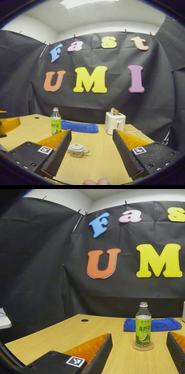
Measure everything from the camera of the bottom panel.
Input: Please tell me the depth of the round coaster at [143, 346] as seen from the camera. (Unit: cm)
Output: ~29.4 cm
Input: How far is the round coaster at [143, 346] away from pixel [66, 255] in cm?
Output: ~107.4 cm
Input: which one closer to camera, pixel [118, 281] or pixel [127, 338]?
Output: Pixel [127, 338]
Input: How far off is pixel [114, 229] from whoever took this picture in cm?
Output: ~90.7 cm
